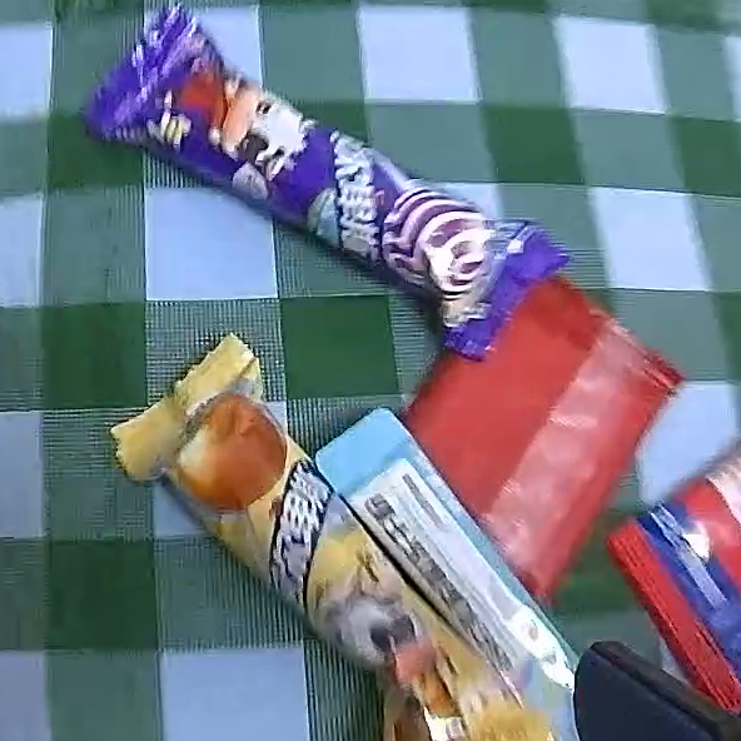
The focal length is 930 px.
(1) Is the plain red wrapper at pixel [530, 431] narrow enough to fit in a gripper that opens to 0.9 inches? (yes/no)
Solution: No
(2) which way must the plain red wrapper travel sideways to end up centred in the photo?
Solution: Left
